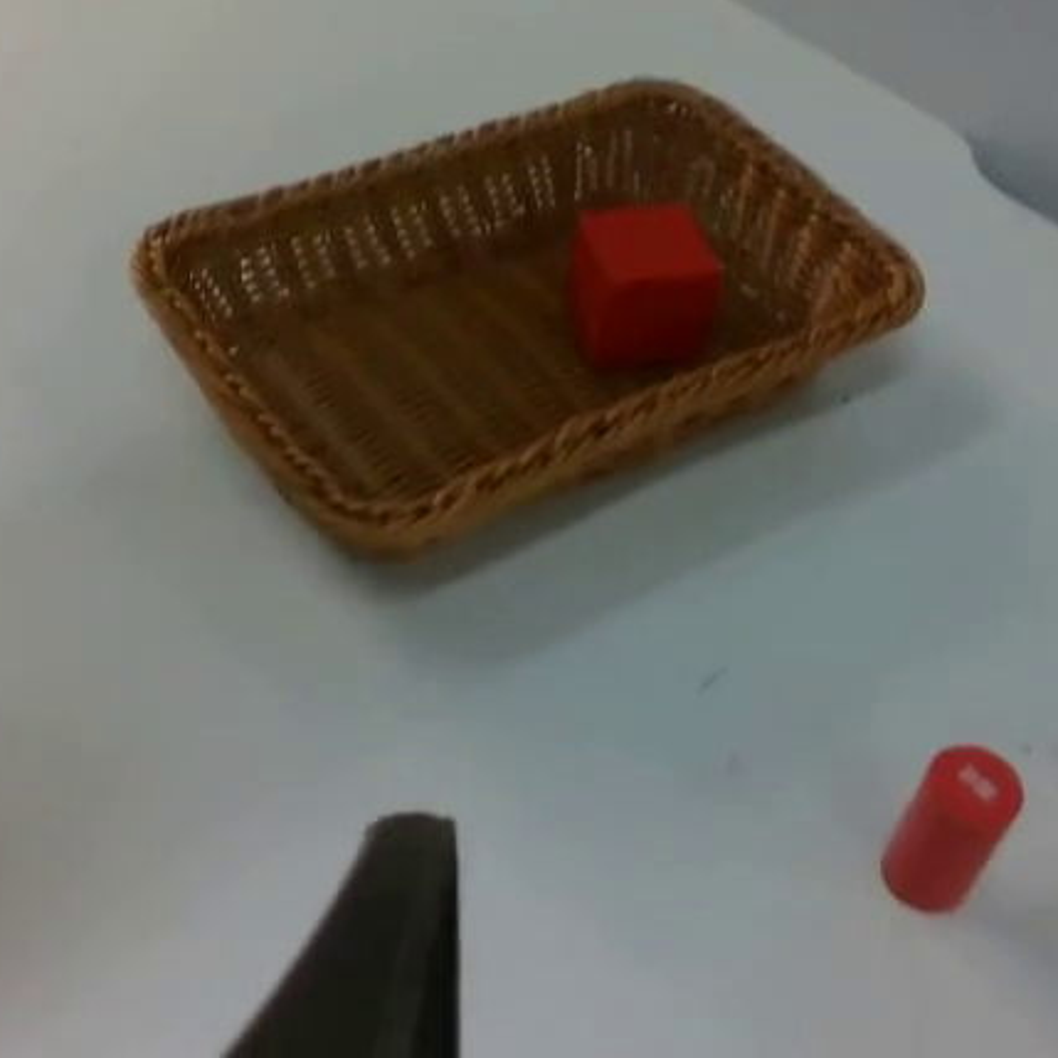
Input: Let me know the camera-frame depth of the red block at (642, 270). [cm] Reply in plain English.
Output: In this image, the depth of the red block at (642, 270) is roughly 60.3 cm.
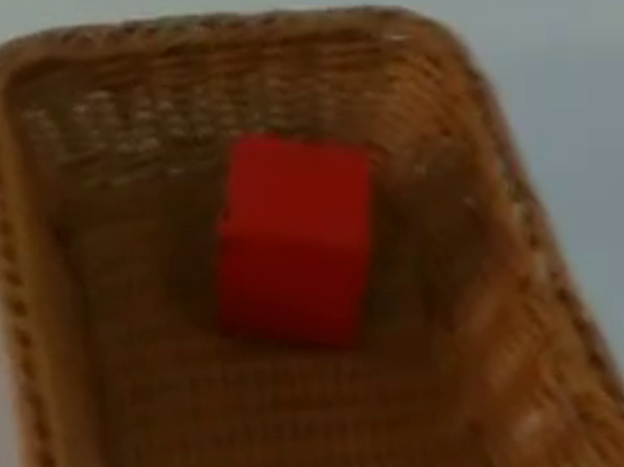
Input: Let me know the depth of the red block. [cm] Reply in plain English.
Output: In this image, the depth of the red block is roughly 51.1 cm.
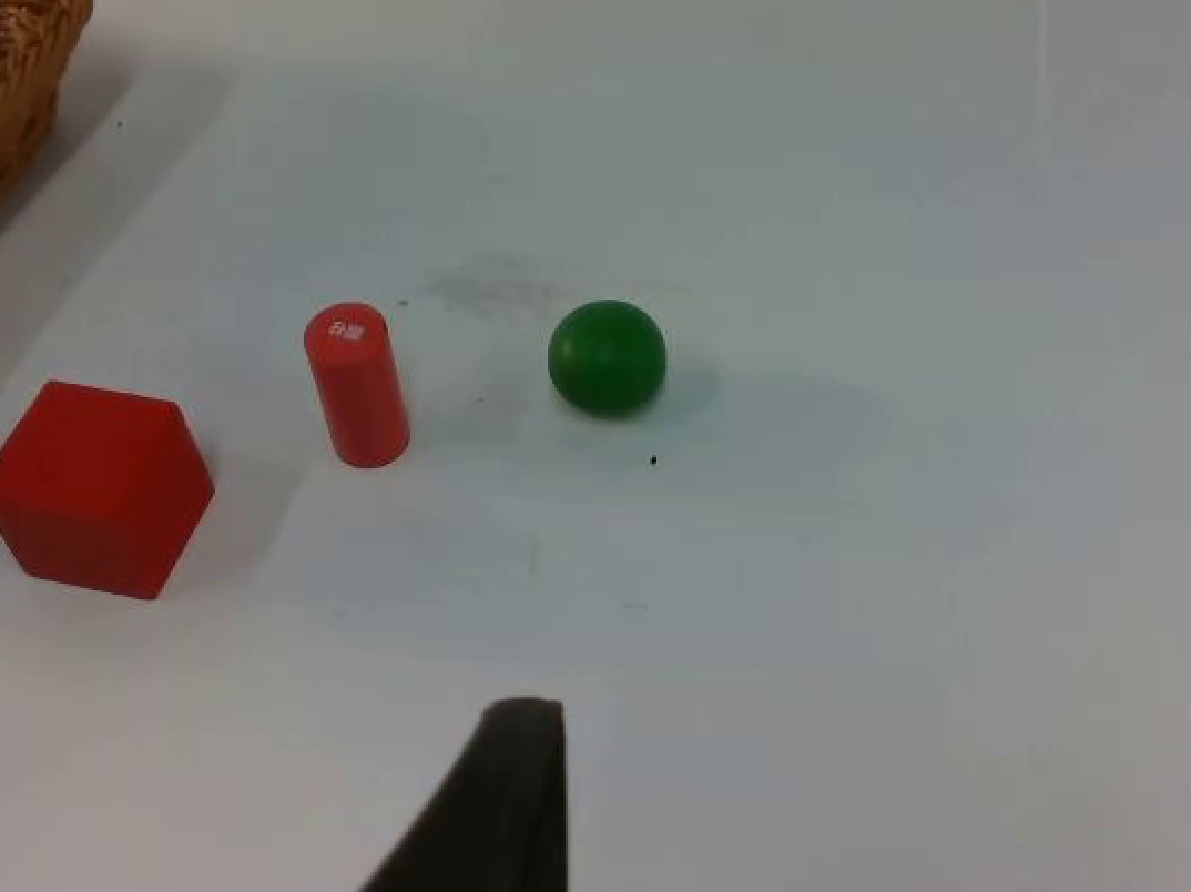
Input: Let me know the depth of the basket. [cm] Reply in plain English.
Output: In this image, the depth of the basket is roughly 60.0 cm.
